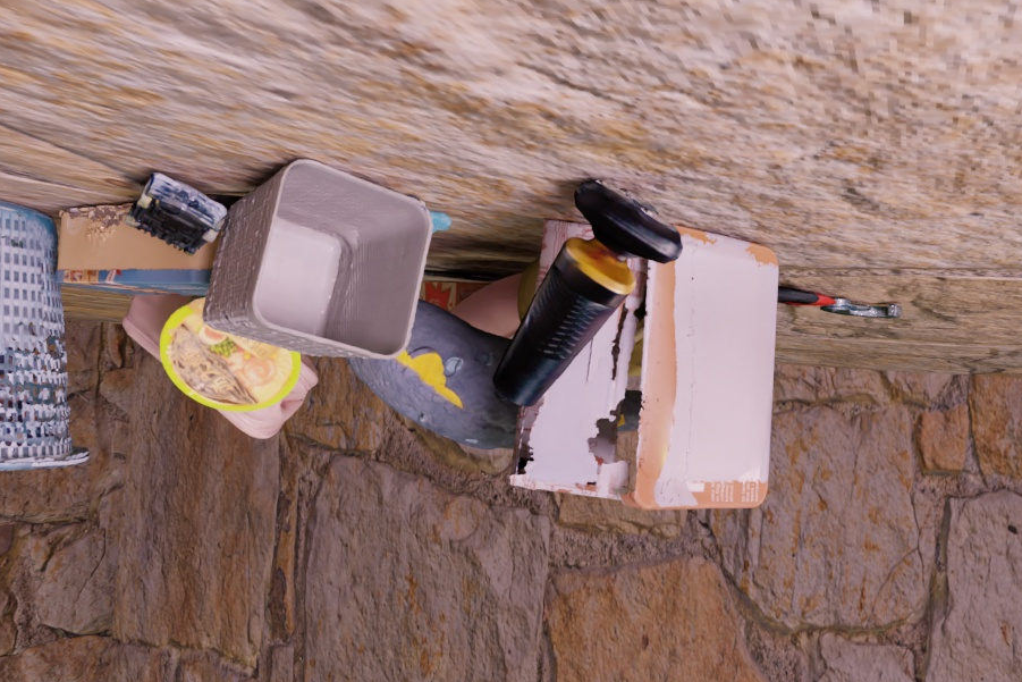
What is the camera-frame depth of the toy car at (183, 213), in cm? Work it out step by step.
Opposite edges: (140, 195), (217, 235)
True span parallel to the image plane ~ 5.2 cm
Apparent span = sqrt((217 - 140)**2 + (235 - 195)**2) = 87 px
Focal length ~ 1040 px
Distance = focal length * true span / apparent span = 1040 * 5.2 / 87 = 62.2 cm
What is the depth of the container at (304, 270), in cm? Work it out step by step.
Opposite edges: (223, 232), (420, 289)
True span parallel to the image plane ~ 11.6 cm
Apparent span = sqrt((420 - 223)**2 + (289 - 232)**2) = 205 px
Distance = focal length * true span / apparent span = 1040 * 11.6 / 205 = 58.8 cm
